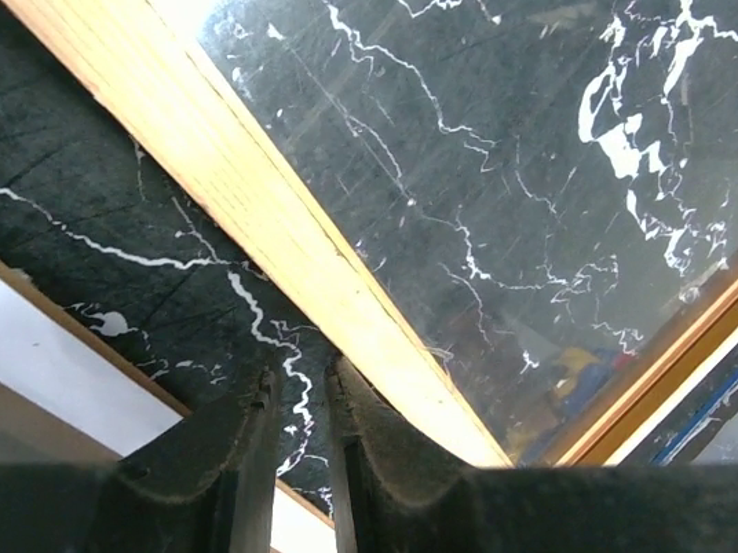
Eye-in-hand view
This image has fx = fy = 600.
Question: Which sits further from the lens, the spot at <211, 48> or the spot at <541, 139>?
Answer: The spot at <541, 139>.

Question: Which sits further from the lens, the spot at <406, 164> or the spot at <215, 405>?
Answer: The spot at <406, 164>.

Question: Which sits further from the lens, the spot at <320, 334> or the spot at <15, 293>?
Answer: The spot at <320, 334>.

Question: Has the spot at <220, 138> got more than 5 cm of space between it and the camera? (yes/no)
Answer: Yes.

